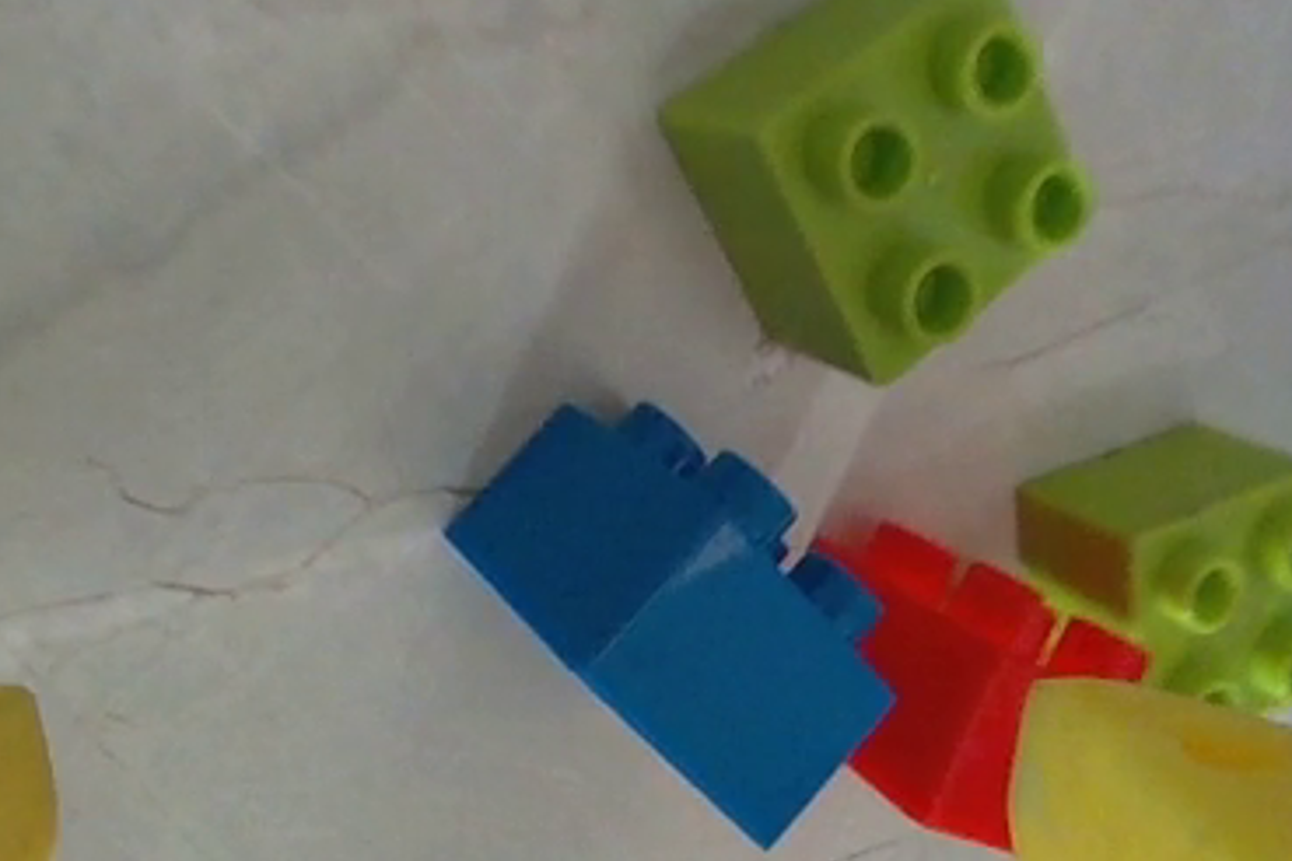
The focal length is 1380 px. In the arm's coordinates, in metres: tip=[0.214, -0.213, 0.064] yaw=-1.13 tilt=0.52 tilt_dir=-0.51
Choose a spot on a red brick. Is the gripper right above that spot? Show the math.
Red brick: pixel (954, 684)
Spot straight below the gripper: (317, 520)
Offset right in the picture ≈ 0.057 m
Offset up in the picture ≈ -0.017 m
Picture right, in the arm's axes = (cos(yaw), sin(yaw)) = (cos(-1.13), sin(-1.13)) = (0.427, -0.904)
Picture up, in the arm's axes = (-sin(yaw), cos(yaw)) = (0.904, 0.427)
Move = offset right · picture right + offset up · picture up = 0.057 · (0.427, -0.904) + (-0.017) · (0.904, 0.427) = (0.009, -0.059) m
New position = tip + move = (0.214, -0.213) + (0.009, -0.059) = (0.223, -0.272) m
Length of the move = √(0.009² + (-0.059)²) = 0.060 m
Lined up (within 0.02 m)? 0.060 ≥ 0.02, so no
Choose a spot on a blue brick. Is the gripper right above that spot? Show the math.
Blue brick: pixel (663, 617)
Spot straight below the gripper: (317, 520)
Offset right in the picture ≈ 0.021 m
Offset up in the picture ≈ -0.001 m
Picture right, in the arm's axes = (cos(yaw), sin(yaw)) = (cos(-1.13), sin(-1.13)) = (0.427, -0.904)
Picture up, in the arm's axes = (-sin(yaw), cos(yaw)) = (0.904, 0.427)
Move = offset right · picture right + offset up · picture up = 0.021 · (0.427, -0.904) + (-0.001) · (0.904, 0.427) = (0.008, -0.019) m
New position = tip + move = (0.214, -0.213) + (0.008, -0.019) = (0.222, -0.232) m
Length of the move = √(0.008² + (-0.019)²) = 0.021 m
Lined up (within 0.02 m)? 0.021 ≥ 0.02, so no
